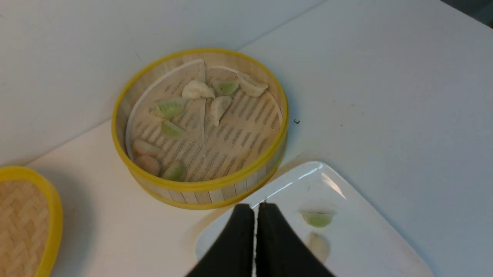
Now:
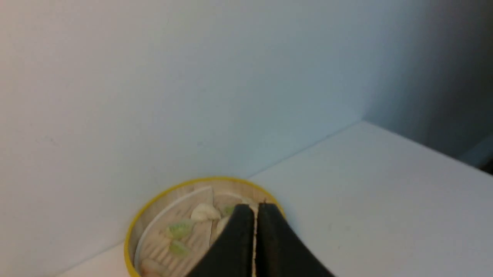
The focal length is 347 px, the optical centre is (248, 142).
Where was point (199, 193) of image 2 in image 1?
[190, 66]
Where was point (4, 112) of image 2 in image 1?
out of view
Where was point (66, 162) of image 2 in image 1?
[25, 36]
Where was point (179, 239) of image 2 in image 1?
[171, 119]
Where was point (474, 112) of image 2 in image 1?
out of view
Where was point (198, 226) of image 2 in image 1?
[190, 104]
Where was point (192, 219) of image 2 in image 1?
[184, 97]
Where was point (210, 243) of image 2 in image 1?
[204, 123]
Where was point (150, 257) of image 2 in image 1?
[142, 137]
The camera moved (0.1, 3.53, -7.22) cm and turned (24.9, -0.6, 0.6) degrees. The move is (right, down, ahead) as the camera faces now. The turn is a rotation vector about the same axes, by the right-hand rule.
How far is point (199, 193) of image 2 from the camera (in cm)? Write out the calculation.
Match in image 1: (190, 66)
Lens distortion: small
Without the rotation = (190, 66) rotated by (-24.9, 0.6, -0.6) degrees = (194, 220)
Disparity in y = 220 - 193 = 27 px
Pixels from centre = 220 - 142 = 78 px
Depth = (focal length * move down - pixels from centre * move ahead) / disparity = (347 * 3.53 - 78 * (-7.22)) / 27 = (1224.91 - (-563.16)) / 27 = 1788.07 / 27 = 66.2 cm
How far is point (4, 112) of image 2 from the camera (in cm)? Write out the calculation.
Match in image 1: out of view, so can't triangulate
Estimated depth ~ 43.7 cm
